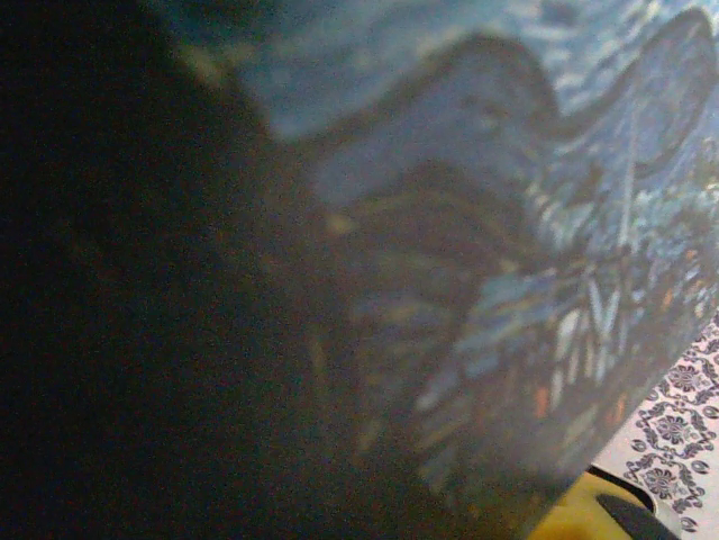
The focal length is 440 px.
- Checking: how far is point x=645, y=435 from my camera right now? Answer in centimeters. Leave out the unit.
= 50
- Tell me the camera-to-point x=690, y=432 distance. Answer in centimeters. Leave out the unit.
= 48
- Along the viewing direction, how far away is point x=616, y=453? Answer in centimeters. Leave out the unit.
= 50
